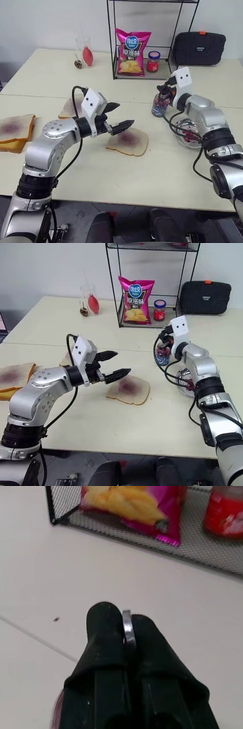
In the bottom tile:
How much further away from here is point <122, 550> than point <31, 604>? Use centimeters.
Roughly 6.9 cm

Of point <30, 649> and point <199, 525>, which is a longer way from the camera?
Point <199, 525>

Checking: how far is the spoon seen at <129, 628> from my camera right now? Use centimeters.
Roughly 8.4 cm

